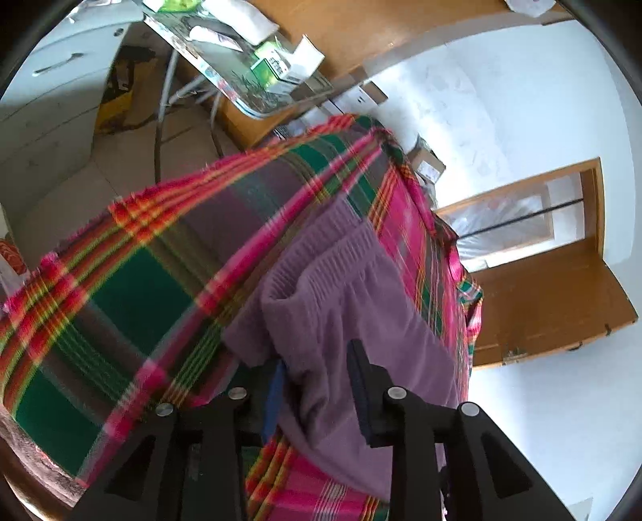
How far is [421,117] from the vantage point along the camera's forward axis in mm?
1099

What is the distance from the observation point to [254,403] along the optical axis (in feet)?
0.250

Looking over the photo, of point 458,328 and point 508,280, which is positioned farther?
point 508,280

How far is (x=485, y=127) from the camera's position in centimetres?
96.9

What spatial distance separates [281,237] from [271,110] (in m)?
0.390

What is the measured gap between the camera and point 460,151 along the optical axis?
114.2 cm

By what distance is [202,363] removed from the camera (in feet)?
0.337

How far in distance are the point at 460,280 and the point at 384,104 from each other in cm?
113.3

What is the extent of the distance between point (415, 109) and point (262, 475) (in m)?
1.580

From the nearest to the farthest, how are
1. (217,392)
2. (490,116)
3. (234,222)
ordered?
(217,392) → (234,222) → (490,116)

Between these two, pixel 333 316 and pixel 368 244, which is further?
pixel 368 244

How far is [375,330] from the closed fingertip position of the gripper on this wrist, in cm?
5.9

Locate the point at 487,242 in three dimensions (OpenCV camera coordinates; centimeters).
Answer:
(144.8, -33.6, 172.6)

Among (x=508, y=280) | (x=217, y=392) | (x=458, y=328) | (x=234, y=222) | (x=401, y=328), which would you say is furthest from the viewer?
(x=508, y=280)

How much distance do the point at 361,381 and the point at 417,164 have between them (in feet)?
4.585

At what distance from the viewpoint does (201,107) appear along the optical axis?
33.06 inches

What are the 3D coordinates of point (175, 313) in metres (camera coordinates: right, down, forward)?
(-0.065, 0.014, 0.099)

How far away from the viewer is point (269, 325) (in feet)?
0.367

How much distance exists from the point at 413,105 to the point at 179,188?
58.33 inches

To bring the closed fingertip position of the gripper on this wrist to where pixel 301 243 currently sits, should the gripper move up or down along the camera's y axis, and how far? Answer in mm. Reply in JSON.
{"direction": "up", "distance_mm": 57}

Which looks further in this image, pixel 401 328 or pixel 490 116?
pixel 490 116

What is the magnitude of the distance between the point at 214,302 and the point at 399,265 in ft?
0.857

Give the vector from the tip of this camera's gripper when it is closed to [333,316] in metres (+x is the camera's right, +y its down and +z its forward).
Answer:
(0.009, -0.015, 0.010)

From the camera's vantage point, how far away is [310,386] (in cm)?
11.7

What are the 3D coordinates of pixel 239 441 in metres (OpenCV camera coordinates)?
(-0.024, 0.049, 0.061)

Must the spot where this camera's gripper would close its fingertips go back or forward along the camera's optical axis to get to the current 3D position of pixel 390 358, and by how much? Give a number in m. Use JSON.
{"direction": "forward", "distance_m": 0.061}

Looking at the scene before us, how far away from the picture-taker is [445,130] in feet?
3.592
